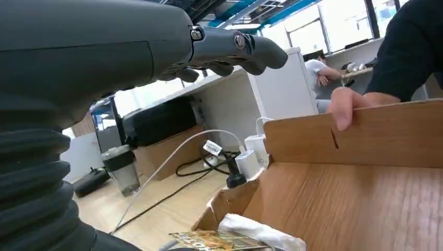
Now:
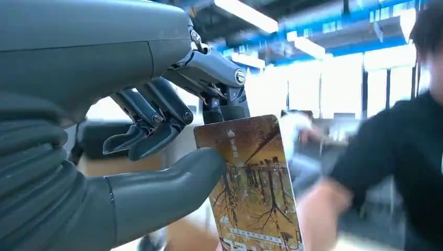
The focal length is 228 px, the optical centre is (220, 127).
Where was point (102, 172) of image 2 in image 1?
[160, 153]
